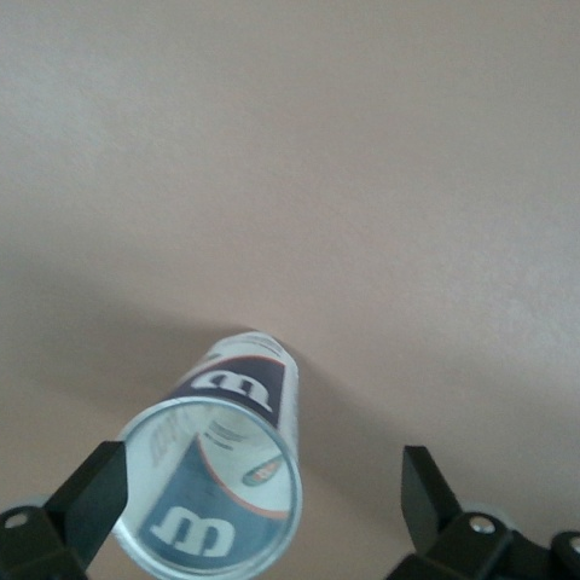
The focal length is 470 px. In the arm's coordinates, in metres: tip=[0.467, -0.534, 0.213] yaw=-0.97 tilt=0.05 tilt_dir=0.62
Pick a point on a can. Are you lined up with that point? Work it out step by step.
Can: pixel (245, 390)
Going straight down, the gripper lands at: (269, 445)
Gap right in the image ≈ -0.012 m
Gap up in the image ≈ 0.017 m
Image right, in the arm's axes = (cos(yaw), sin(yaw)) = (cos(-0.97), sin(-0.97)) = (0.565, -0.825)
Image up, in the arm's axes = (-sin(yaw), cos(yaw)) = (0.825, 0.565)
Move = gap right * image right + gap up * image up = -0.012 * (0.565, -0.825) + 0.017 * (0.825, 0.565) = (0.007, 0.020) m
New position = tip + move = (0.467, -0.534) + (0.007, 0.020) = (0.474, -0.514) m
Length of the move = sqrt(0.007^2 + 0.020^2) = 0.021 m
Lined up (within 0.02 m)? 0.021 >= 0.02, so no
